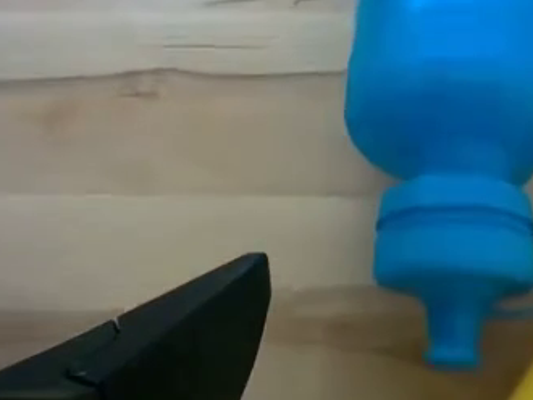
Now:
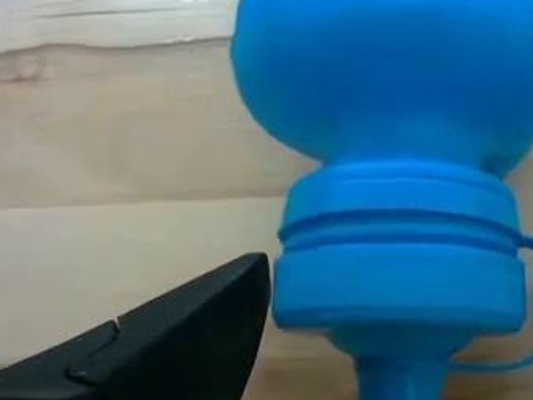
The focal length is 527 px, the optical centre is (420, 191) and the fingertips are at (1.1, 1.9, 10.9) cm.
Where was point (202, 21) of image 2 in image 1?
[285, 58]
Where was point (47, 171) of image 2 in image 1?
[164, 168]
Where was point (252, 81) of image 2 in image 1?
[359, 121]
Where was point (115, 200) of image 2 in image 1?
[223, 194]
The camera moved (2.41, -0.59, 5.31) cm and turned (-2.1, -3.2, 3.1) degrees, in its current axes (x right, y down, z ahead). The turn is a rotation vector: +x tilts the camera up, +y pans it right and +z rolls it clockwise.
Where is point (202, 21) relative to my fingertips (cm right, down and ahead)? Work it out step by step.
Same point in image 1: (285, 58)
Lens distortion: small
Without the rotation = (285, 58) rotated by (2.1, 3.2, -3.1) degrees = (307, 46)
Shift in x = 307 - 202 = 105 px
Pixels from centre = 307 - 420 = -113 px
Depth = (focal length · move right - pixels from centre · move ahead) / shift = (527 · 2.41 - (-113) · 5.31) / 105 = (1270.07 - (-600.03)) / 105 = 1870.1 / 105 = 17.8 cm
Right of the camera = (x - centre x) · depth / focal length = (202 - 420) · 17.8 / 527 = -7.4 cm
Down from the camera = (y - centre y) · depth / focal length = (21 - 191) · 17.8 / 527 = -5.7 cm
Offset = (right, down, depth) - fingertips = (-7.4, -5.7, 17.8) - (1.1, 1.9, 10.9) = (-8.5, -7.6, 6.9) cm
Is that point where the fingertips would close? no
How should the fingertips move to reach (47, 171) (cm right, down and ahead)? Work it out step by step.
Same point in image 1: (164, 168)
Lens distortion: small
Without the rotation = (164, 168) rotated by (2.1, 3.2, -3.1) degrees = (198, 162)
Shift in x = 198 - 47 = 151 px
Pixels from centre = 198 - 420 = -222 px
Depth = (focal length · move right - pixels from centre · move ahead) / shift = (527 · 2.41 - (-222) · 5.31) / 151 = (1270.07 - (-1178.82)) / 151 = 2448.89 / 151 = 16.2 cm
Right of the camera = (x - centre x) · depth / focal length = (47 - 420) · 16.2 / 527 = -11.5 cm
Down from the camera = (y - centre y) · depth / focal length = (171 - 191) · 16.2 / 527 = -0.6 cm
Offset = (right, down, depth) - fingertips = (-11.5, -0.6, 16.2) - (1.1, 1.9, 10.9) = (-12.6, -2.5, 5.3) cm
Is that point where the fingertips would close? no
